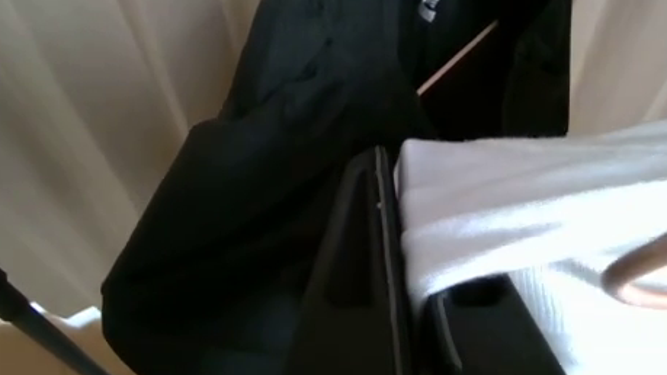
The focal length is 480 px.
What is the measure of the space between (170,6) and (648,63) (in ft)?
2.271

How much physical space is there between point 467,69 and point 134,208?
0.755 metres

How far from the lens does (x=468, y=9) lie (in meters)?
0.324

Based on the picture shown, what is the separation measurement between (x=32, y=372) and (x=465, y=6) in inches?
47.78

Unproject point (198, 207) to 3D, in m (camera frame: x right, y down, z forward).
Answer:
(-0.058, 0.008, 0.206)

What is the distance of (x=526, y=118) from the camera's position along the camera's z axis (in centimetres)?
36.1

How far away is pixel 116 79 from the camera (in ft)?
2.263

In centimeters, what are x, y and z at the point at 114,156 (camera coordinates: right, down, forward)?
(-36.6, -5.2, 80.4)

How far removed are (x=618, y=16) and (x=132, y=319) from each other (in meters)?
0.709

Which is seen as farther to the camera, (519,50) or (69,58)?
(69,58)

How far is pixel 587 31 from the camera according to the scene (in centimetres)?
65.6

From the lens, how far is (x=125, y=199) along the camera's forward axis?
88.8 cm

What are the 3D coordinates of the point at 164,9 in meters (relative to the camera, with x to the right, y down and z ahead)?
(-0.220, -0.232, 0.624)

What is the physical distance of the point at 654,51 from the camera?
67.7 cm

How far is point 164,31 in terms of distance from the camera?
646 mm

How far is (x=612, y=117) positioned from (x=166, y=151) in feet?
2.454

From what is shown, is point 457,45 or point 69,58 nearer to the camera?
point 457,45

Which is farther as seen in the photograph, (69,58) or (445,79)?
(69,58)

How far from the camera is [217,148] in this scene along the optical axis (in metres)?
0.206

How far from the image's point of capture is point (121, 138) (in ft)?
2.546

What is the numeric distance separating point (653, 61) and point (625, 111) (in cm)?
9.6
